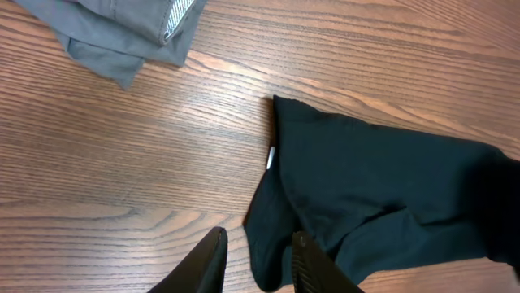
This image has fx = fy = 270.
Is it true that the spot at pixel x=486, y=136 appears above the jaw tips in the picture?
yes
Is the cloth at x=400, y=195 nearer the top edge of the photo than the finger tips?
yes
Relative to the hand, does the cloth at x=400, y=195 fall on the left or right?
right
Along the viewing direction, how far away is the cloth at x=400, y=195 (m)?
0.355
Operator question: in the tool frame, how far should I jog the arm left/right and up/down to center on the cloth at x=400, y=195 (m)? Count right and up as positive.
(0.188, -0.143)
